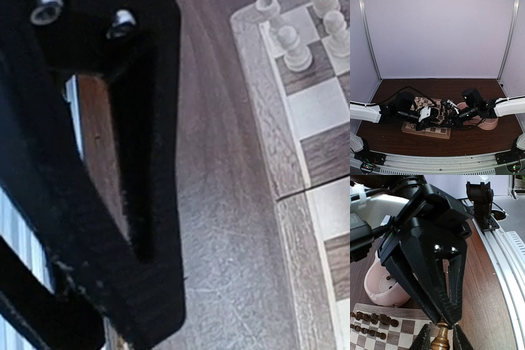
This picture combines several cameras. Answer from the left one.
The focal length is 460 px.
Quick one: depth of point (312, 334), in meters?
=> 0.191 meters
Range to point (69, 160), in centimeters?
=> 7.3 centimeters
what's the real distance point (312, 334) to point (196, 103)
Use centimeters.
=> 18.0 centimeters
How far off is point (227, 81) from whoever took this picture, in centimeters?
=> 31.1 centimeters
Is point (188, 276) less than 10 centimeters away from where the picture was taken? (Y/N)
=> N
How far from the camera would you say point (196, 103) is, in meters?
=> 0.316 meters
